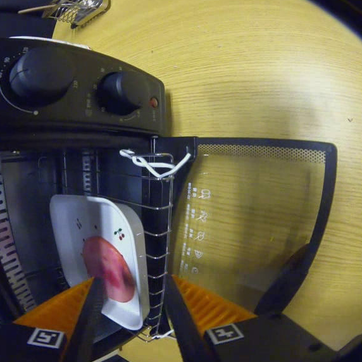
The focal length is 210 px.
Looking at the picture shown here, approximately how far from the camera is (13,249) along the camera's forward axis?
143mm

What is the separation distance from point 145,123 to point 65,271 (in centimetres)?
21.7

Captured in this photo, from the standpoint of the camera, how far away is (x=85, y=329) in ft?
0.21

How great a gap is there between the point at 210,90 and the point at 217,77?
1.8 cm

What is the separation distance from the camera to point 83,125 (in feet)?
0.37

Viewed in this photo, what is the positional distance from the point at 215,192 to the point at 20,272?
22.1 cm

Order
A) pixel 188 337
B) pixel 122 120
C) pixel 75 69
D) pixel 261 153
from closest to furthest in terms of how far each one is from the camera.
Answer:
pixel 188 337 < pixel 75 69 < pixel 122 120 < pixel 261 153

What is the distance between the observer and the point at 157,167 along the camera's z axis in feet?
0.49

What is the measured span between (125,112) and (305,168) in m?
0.15

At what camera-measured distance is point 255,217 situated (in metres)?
0.18

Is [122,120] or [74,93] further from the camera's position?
[122,120]

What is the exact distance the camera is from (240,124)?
0.18m

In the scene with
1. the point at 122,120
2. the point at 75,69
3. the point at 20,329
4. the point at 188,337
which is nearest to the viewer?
the point at 20,329

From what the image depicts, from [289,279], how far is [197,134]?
172mm

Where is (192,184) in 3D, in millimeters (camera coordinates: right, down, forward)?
(11, 4, 199)

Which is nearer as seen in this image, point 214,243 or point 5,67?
point 5,67

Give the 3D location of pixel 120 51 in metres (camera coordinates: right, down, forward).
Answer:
(-0.067, -0.207, 0.224)

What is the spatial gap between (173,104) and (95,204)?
13.6cm

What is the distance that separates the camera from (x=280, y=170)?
0.16 metres

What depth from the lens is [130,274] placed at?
155 mm

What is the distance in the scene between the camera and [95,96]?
0.389ft

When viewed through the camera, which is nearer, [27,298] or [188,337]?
[188,337]

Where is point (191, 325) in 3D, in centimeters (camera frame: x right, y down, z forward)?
(1.1, 8.0, 7.9)
